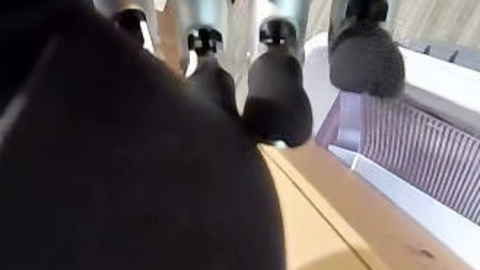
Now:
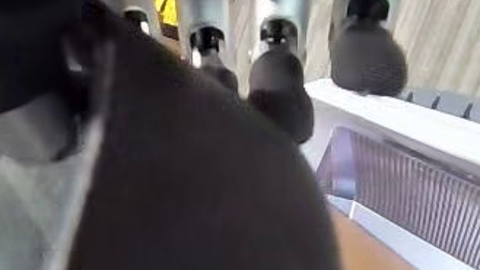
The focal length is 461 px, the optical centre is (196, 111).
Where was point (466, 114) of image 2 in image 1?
out of view
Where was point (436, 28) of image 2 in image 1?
out of view
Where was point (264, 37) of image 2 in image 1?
on the gripper
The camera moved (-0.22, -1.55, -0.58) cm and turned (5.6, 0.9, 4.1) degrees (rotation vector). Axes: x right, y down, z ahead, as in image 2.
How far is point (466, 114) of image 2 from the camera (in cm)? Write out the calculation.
Match in image 1: out of view, so can't triangulate
Estimated depth ≈ 36.3 cm
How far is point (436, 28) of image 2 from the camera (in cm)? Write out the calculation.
Match in image 1: out of view, so can't triangulate
Estimated depth ≈ 100.2 cm
